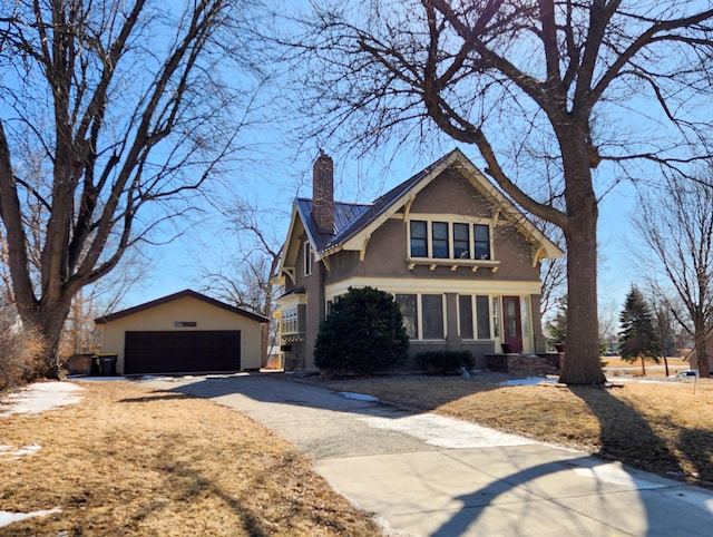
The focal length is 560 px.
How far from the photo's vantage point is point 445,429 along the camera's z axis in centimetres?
884

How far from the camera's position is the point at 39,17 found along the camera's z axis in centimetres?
756

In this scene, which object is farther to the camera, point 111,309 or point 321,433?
point 111,309

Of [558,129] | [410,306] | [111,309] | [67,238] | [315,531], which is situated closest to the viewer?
[315,531]

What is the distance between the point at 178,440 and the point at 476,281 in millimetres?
15368

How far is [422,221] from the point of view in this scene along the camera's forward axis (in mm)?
20641

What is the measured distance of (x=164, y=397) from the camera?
13.4 m

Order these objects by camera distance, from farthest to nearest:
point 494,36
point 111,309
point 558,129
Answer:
point 111,309
point 558,129
point 494,36

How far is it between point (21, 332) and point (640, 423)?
12.1m

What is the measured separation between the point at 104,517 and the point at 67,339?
1194 inches

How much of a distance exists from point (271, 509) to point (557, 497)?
267cm

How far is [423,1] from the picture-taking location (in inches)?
375

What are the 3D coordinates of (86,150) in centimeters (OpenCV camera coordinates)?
(-733, -319, 1510)

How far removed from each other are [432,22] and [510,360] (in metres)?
12.9

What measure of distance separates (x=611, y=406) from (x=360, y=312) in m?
8.93

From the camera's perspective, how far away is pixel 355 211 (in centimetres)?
2442

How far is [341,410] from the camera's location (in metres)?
10.9

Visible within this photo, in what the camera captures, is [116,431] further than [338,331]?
No

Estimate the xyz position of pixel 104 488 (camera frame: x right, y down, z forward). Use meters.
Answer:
(-2.19, 1.91, 4.83)

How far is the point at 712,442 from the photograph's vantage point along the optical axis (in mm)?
7086

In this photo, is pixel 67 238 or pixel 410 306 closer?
pixel 67 238

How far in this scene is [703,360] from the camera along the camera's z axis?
88.5ft

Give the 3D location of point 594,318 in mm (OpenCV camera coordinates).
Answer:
(5557, 1158, 13000)
